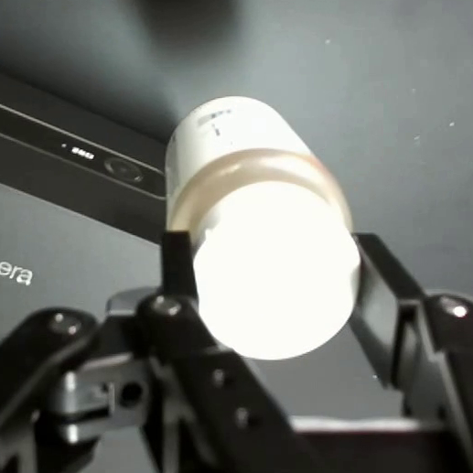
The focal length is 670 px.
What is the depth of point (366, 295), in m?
0.155
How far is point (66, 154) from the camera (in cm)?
30.2
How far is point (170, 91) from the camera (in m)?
0.347
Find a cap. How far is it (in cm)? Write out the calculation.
Location: (276, 280)
Opposite edges: (277, 182), (277, 359)
Apparent size = 359 - 182 = 177 px
Physical size ≈ 4.4 cm
Depth = focal length * physical size / apparent size = 670 * 4.4 / 177 = 16.7 cm
